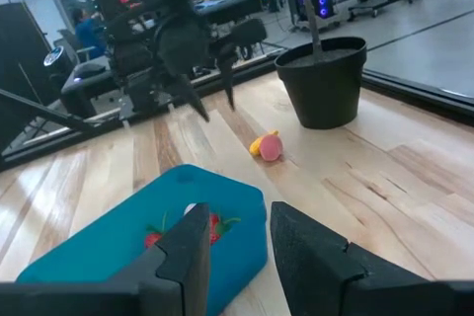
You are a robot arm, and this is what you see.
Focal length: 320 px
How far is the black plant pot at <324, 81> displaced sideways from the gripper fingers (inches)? Right 5.2 inches
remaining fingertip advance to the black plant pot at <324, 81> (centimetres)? Approx. 31.9 centimetres
